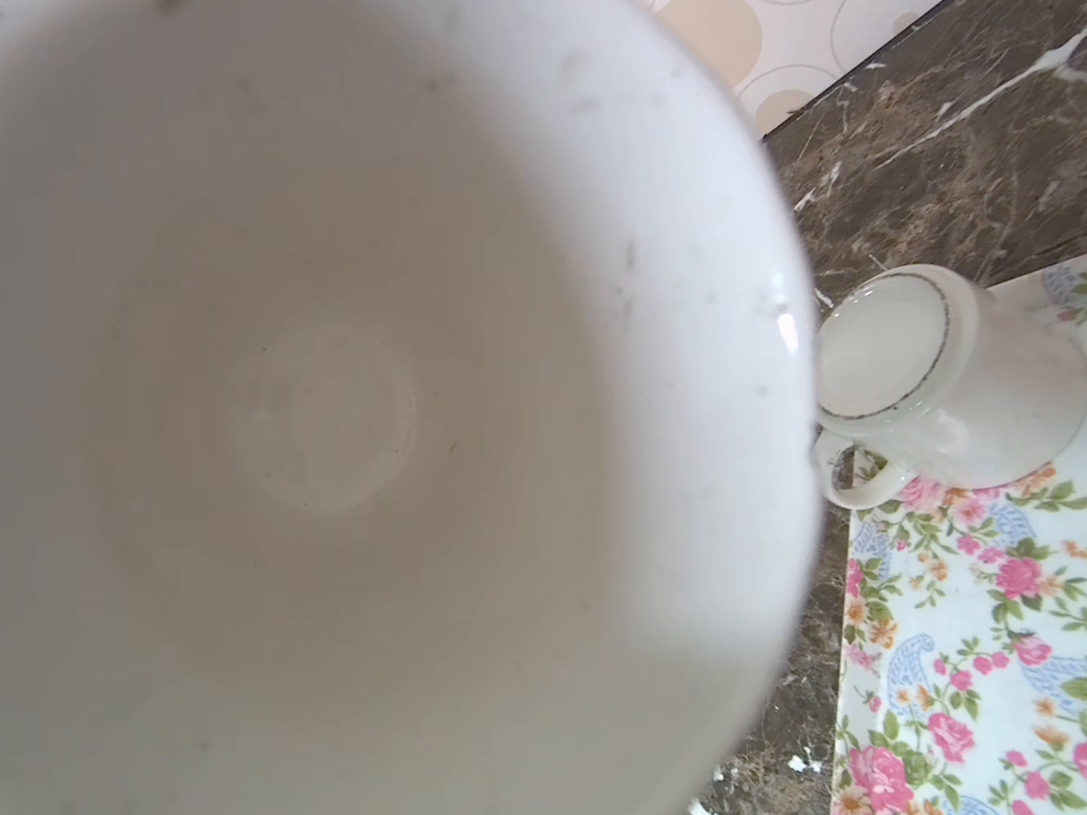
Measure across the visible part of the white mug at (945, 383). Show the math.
True size ≈ 10.6 cm
Edge pixels: (925, 265), (964, 487)
Size in pixels = √((964 − 925)² + (487 − 265)²) = 225 px
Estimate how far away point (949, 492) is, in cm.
29.2
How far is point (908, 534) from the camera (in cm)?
30.4
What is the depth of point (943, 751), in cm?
26.0
